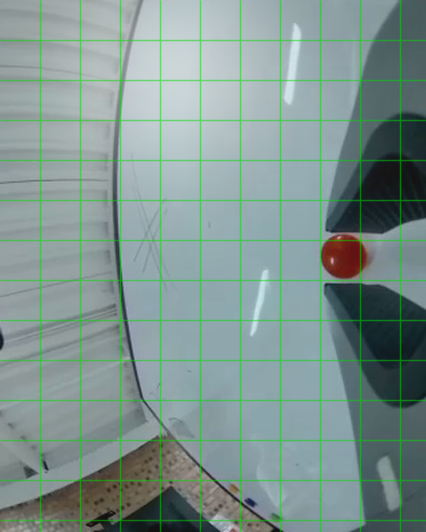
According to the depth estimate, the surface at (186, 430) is forty-one centimetres from the camera.
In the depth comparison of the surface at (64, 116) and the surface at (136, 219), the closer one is the surface at (136, 219).
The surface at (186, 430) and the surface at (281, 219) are fifty-one centimetres apart.
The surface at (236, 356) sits twenty-two centimetres from the camera.
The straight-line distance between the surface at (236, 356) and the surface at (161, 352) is twenty-one centimetres.
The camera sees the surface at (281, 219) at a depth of fifteen centimetres.
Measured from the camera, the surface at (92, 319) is one hundred fifty-nine centimetres away.
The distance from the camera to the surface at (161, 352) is thirty-seven centimetres.
